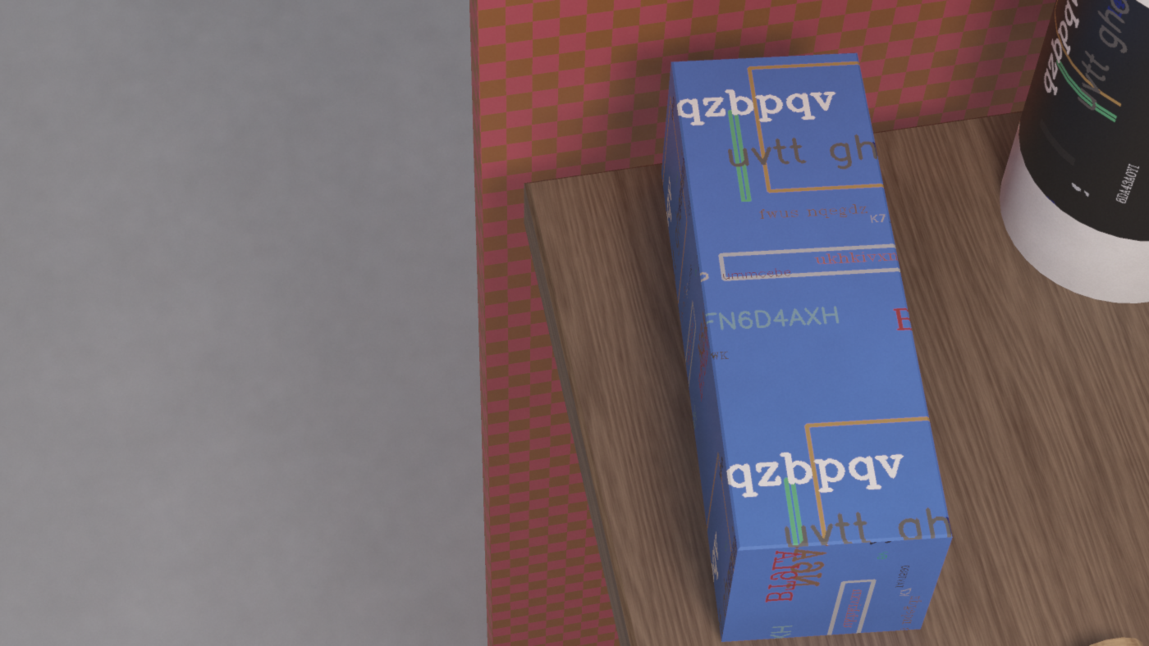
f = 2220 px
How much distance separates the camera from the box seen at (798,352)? 740 mm
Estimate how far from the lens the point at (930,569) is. 722 mm
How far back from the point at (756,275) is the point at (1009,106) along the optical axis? 205 mm
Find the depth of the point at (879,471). 715 mm
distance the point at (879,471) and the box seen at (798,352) 51 mm
